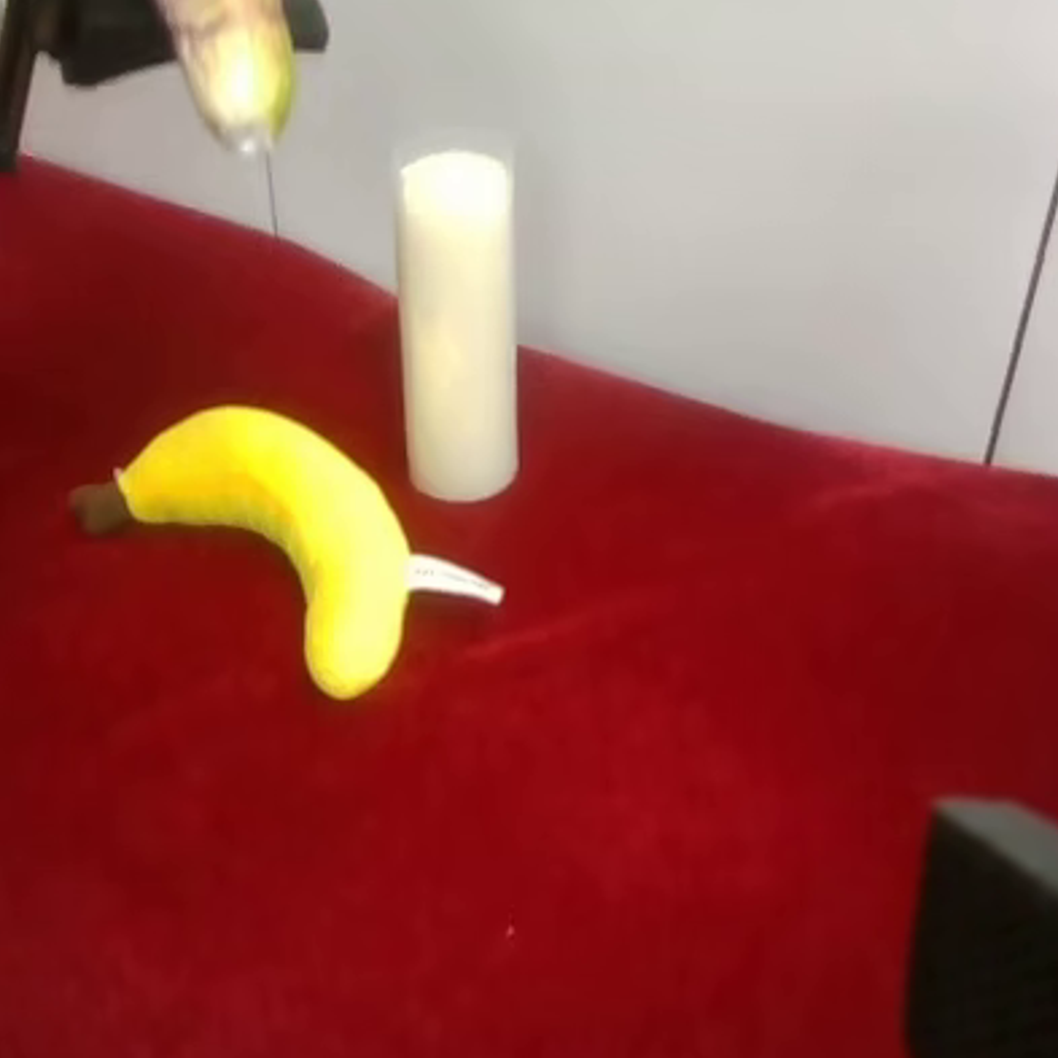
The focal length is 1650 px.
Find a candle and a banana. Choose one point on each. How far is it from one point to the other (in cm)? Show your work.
Candle: pixel (459, 195), depth ≈ 62.9 cm
Banana: pixel (235, 467), depth ≈ 68.3 cm
Gap in the image plane ≈ 13.4 cm
Depth gap = 68.3 − 62.9 = 5.4 cm
Total distance = √(gap in the image plane² + depth gap²) = √(13.4² + 5.4²) = 14.4 cm
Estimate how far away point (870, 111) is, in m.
0.680
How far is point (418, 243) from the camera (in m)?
0.641
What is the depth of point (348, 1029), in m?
0.518
